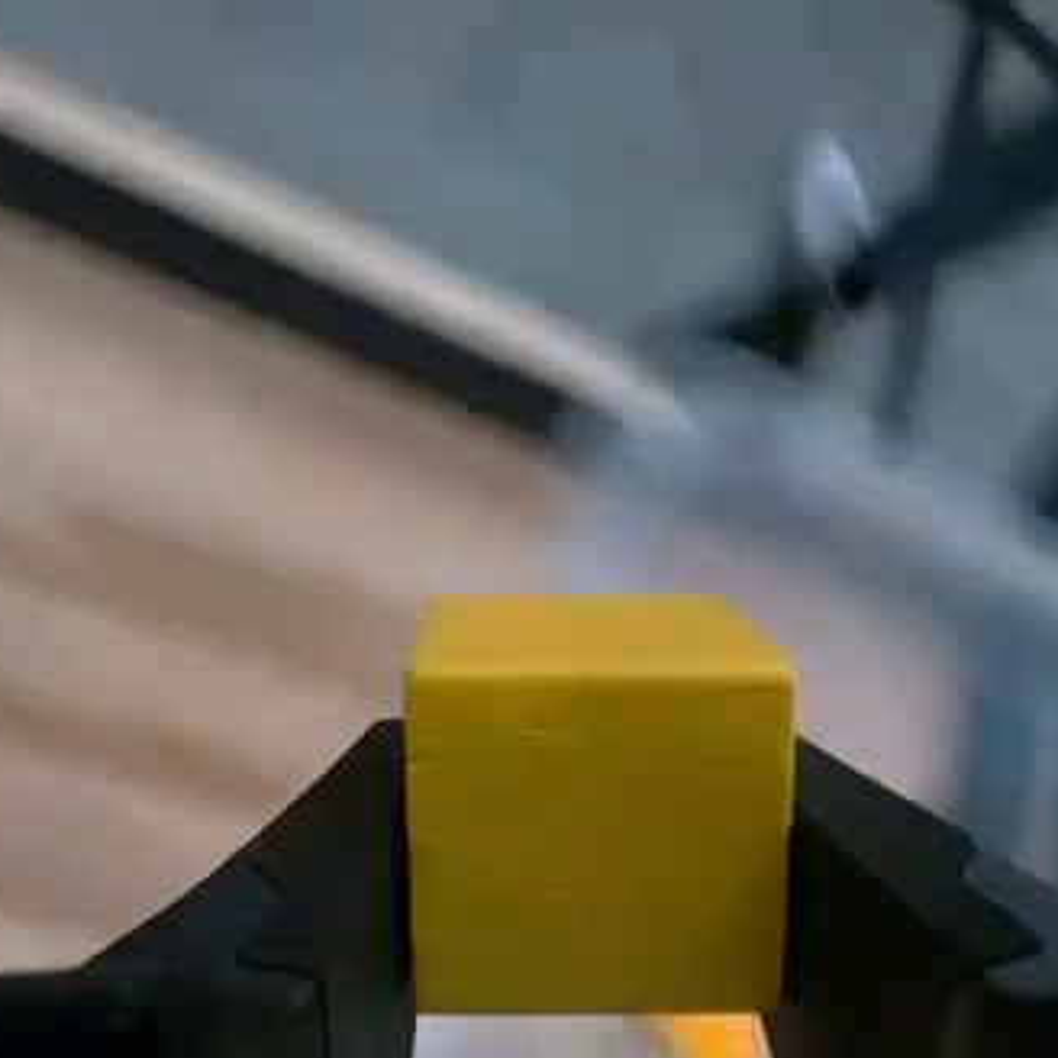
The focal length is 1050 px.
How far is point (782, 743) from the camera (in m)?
0.083
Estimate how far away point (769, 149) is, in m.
1.430
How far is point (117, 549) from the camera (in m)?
0.302
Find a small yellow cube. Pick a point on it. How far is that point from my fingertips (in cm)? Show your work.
Where the fingertips would meet: pixel (590, 763), depth ≈ 10.9 cm
Small yellow cube: pixel (598, 846), depth ≈ 8.3 cm
Ahead = object depth - fingertip depth = 8.3 - 10.9 = -2.6 cm
Right of the fingertips ≈ -0.2 cm
Down from the fingertips ≈ 0.2 cm
Distance = sqrt(ahead^2 + right^2 + down^2) = sqrt((-2.6)^2 + (-0.2)^2 + 0.2^2) = 2.6 cm
